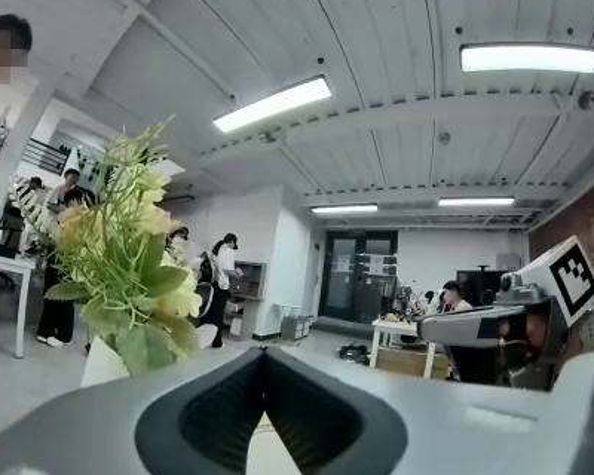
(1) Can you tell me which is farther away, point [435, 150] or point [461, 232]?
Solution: Point [461, 232] is deeper.
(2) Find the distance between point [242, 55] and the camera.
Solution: Close to 1.75 meters.
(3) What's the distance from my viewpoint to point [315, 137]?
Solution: It's roughly 2.66 meters from the lens.
